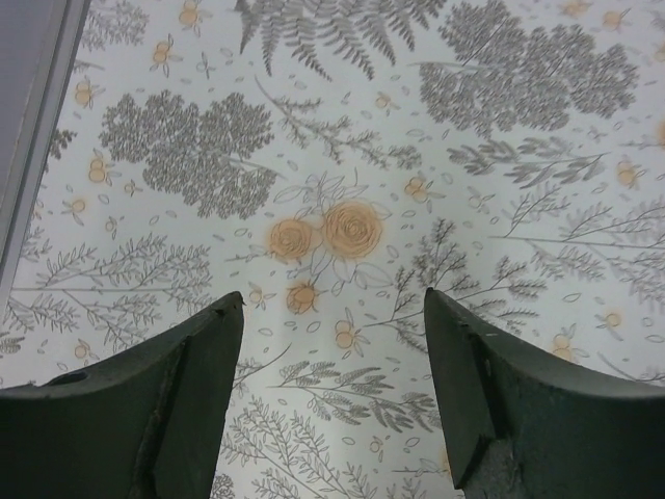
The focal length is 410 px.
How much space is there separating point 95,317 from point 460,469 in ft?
0.805

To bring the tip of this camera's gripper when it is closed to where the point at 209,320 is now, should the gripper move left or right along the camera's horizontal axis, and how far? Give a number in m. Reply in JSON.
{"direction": "left", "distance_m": 0.034}

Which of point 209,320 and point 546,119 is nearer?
point 209,320

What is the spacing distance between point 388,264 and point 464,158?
0.091m

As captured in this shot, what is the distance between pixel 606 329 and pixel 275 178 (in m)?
0.237

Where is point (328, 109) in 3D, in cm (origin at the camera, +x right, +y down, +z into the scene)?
(-0.7, -9.8, 28.3)

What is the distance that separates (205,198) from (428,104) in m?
0.167

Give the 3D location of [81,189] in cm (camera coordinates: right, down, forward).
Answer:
(-17.5, -4.2, 27.5)

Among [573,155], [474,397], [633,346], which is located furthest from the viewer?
[573,155]

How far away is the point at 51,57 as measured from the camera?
29.7 centimetres

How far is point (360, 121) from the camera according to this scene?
0.925 feet

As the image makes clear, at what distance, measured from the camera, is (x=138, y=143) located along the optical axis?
0.280 meters

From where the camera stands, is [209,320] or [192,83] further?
[192,83]

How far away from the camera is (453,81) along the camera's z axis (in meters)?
0.286

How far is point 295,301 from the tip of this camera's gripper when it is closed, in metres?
0.117

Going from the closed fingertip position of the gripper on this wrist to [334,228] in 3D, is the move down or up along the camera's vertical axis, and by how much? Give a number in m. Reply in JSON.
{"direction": "up", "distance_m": 0.035}

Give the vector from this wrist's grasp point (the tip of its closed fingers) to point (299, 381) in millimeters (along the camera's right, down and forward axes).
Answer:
(-22, 62, 106)

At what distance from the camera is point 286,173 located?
0.906 ft

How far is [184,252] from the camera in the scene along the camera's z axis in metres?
0.268

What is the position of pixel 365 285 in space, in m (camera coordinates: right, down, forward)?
(0.017, 0.022, 0.264)

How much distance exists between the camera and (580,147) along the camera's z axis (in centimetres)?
27.8

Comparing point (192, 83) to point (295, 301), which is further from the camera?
point (192, 83)

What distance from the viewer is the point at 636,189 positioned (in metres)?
0.273

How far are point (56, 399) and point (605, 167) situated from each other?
0.322 metres

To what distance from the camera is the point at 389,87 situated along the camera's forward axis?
0.286 m

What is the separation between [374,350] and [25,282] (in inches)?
9.18

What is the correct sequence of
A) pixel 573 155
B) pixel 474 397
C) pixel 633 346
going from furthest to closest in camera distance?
pixel 573 155 → pixel 633 346 → pixel 474 397
